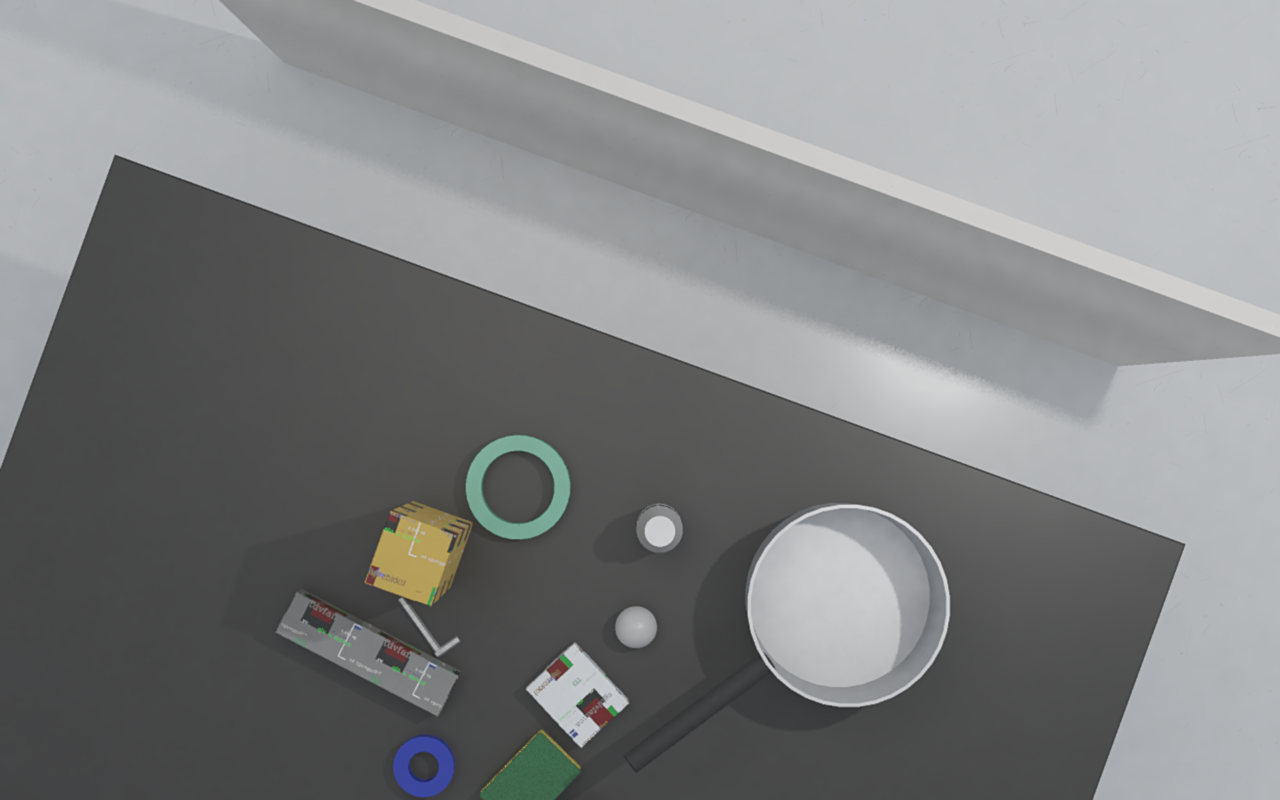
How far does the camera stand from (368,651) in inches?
92.87

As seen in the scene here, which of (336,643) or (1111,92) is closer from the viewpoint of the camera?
(336,643)

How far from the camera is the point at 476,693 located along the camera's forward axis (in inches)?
94.42

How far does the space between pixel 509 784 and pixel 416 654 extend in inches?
6.51

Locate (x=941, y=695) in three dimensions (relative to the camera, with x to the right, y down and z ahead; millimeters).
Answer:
(313, 307, 2398)

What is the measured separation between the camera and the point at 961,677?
2398 millimetres

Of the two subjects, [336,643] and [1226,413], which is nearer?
[336,643]

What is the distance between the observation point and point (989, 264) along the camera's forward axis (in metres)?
2.485

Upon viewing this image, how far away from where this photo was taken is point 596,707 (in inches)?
93.31

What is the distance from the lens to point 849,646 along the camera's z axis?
239.4 centimetres

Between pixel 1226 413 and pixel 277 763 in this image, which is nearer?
pixel 277 763

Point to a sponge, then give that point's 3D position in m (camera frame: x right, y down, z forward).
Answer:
(534, 773), at (-0.108, 0.384, 2.374)

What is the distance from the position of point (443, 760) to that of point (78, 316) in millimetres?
596

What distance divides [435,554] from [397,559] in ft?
0.118

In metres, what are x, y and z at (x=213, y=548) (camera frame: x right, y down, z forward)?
(-0.443, 0.154, 2.398)

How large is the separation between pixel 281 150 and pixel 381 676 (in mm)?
1019

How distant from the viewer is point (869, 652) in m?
2.394

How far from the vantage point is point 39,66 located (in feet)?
10.288
